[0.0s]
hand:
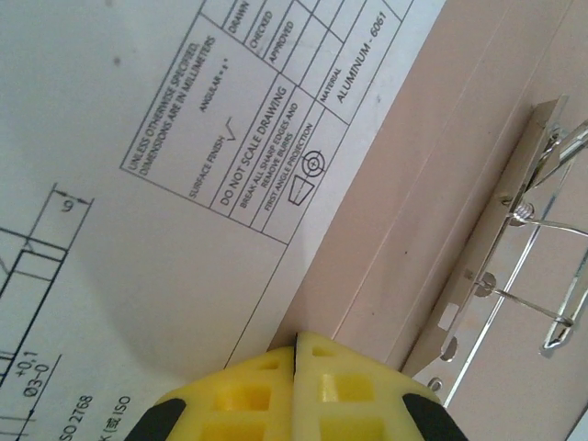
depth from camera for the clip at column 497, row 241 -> 10.9 cm
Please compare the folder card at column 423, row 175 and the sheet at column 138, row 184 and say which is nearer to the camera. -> the sheet
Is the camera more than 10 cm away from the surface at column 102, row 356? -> no
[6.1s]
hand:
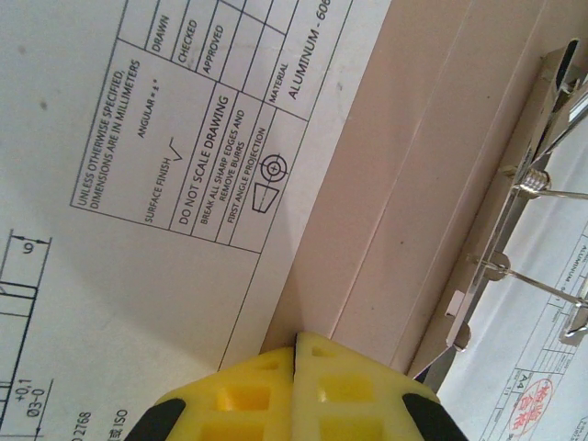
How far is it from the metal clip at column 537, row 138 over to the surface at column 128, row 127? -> 10.0 cm
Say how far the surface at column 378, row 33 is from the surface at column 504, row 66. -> 3.9 cm
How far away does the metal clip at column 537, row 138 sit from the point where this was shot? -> 9.5 cm
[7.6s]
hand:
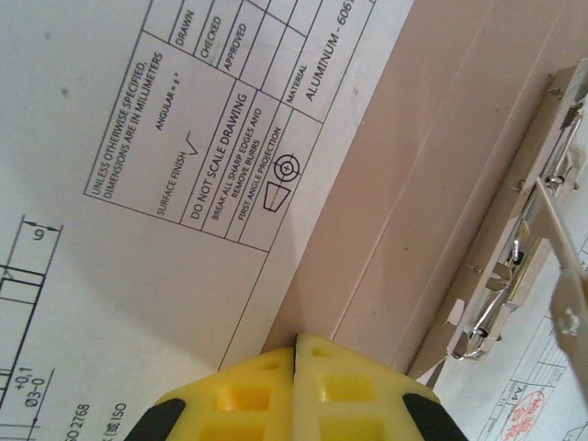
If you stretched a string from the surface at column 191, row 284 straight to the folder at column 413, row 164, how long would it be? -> 5.9 cm
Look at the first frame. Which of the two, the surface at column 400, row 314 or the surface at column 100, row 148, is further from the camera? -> the surface at column 400, row 314
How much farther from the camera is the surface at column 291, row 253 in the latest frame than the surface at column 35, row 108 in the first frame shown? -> 2.7 cm
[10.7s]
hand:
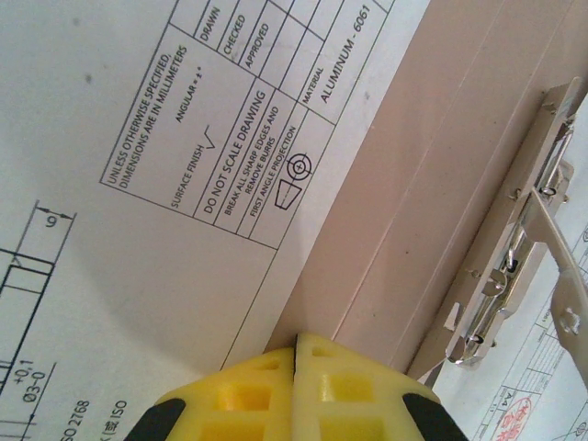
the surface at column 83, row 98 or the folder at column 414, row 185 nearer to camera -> the surface at column 83, row 98
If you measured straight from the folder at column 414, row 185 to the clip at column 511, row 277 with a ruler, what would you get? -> 4.5 cm
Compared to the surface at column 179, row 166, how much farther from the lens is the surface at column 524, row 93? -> 3.0 cm
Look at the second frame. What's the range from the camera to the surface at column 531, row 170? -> 9.6 cm
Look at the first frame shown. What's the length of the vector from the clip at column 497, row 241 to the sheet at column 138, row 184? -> 10.1 cm
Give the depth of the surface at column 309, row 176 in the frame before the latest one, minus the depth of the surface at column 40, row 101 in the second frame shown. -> 2.0 cm
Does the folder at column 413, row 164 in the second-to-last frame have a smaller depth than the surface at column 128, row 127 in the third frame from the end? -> no
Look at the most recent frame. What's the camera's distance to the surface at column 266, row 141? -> 7.4 cm
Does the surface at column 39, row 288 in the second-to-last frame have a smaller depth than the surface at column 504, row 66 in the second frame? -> yes
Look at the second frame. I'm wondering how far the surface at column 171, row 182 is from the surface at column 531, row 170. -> 9.2 cm
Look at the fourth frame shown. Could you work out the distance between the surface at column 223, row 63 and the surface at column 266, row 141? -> 1.7 cm
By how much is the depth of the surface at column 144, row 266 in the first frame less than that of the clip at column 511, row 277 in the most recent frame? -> 3.8 cm
